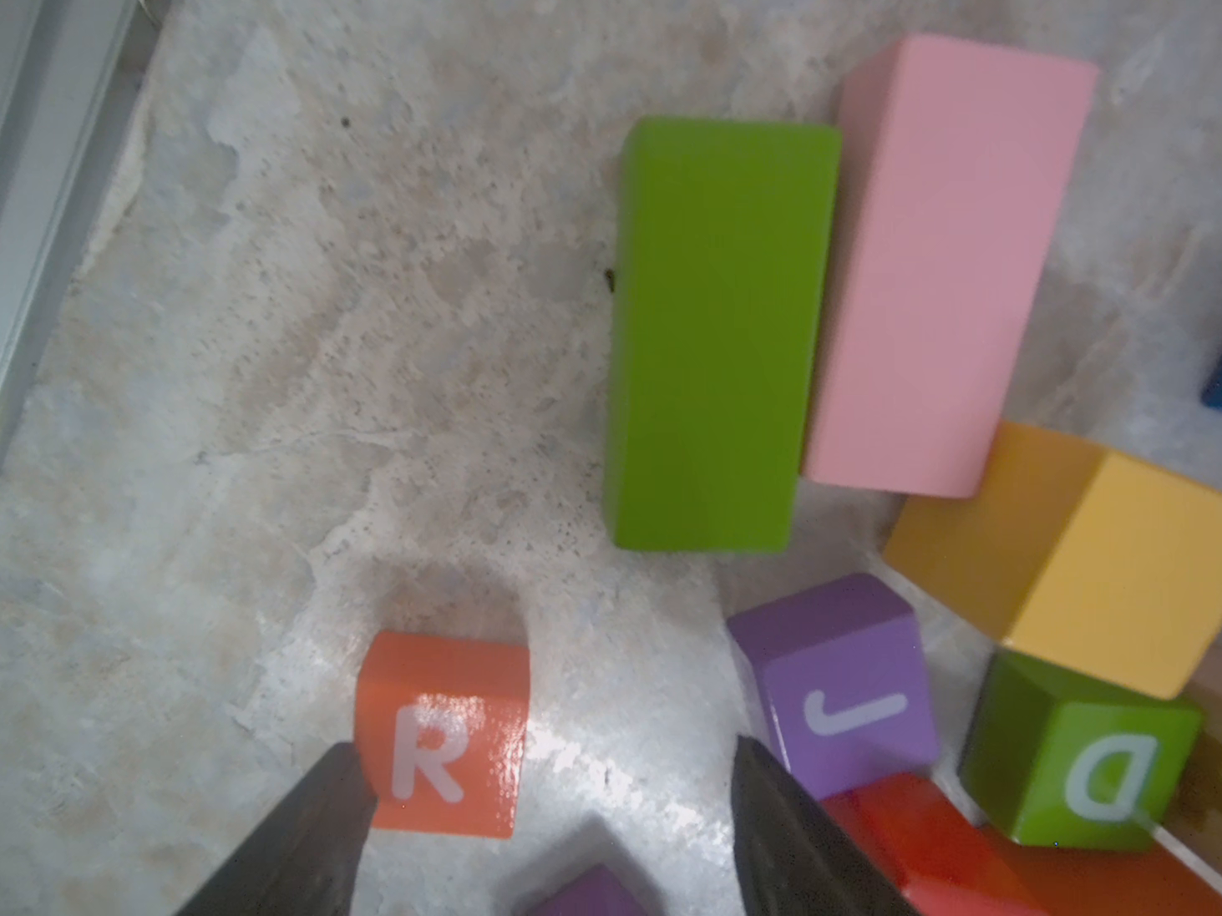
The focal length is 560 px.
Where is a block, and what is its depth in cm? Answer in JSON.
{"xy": [961, 117], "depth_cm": 7.9}
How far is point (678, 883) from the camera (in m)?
0.123
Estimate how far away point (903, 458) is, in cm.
8.9
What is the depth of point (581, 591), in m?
0.108
